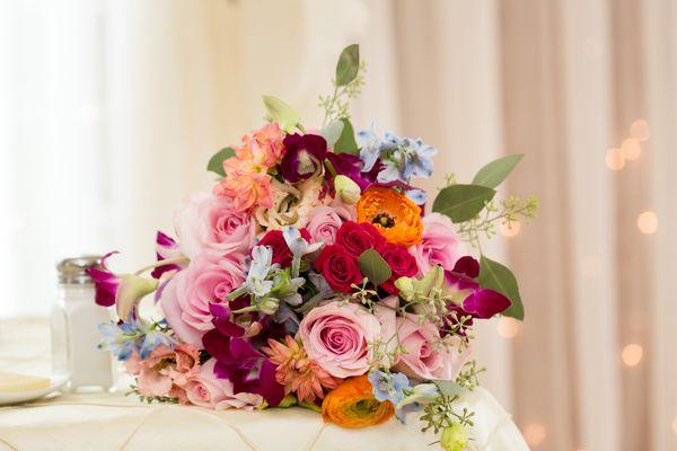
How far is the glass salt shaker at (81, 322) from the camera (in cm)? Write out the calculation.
Opposite edges: (76, 256), (84, 387)
Physical size ≈ 9.7 cm
Size in pixels = √((84 − 76)² + (387 − 256)²) = 131 px
Focal length ≈ 1650 px
Distance from the camera = focal length × physical size ÷ size in pixels = 1650 × 9.7 ÷ 131 = 122.2 cm
